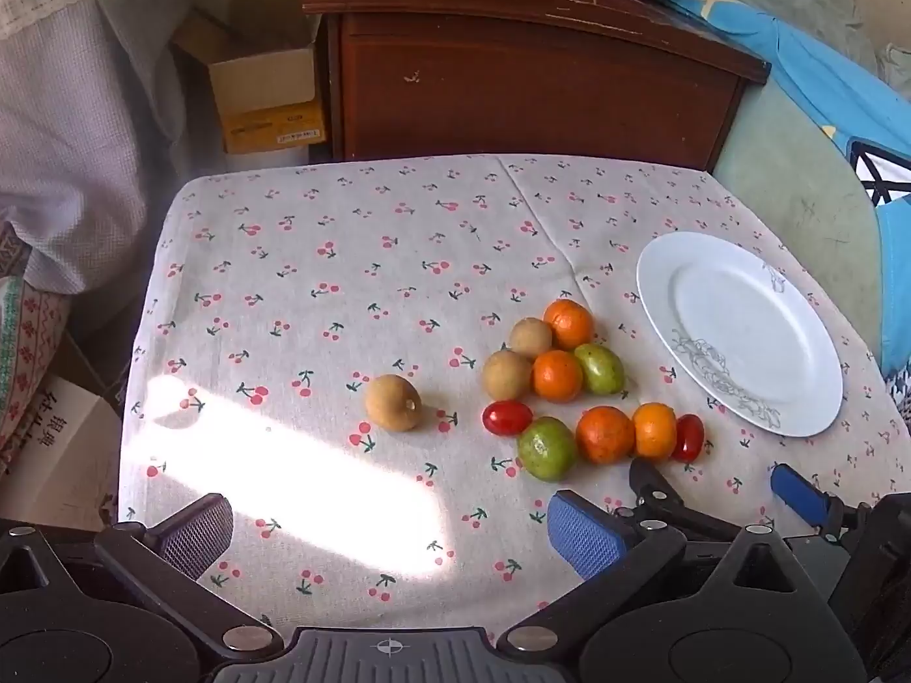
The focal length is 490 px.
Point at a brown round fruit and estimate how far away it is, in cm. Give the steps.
Pixel: (392, 400)
Opposite edges: (393, 374), (393, 431)
Span in pixels = 431 − 374 = 57 px
Real span ≈ 2.8 cm
Depth = focal length × real span / span in pixels = 490 × 2.8 / 57 = 24.1 cm
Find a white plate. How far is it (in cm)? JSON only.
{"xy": [736, 324], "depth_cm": 30.5}
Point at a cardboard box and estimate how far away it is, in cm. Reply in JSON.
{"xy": [258, 62], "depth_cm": 45.0}
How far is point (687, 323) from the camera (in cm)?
30.2
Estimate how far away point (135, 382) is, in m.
0.265
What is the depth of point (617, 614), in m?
0.066
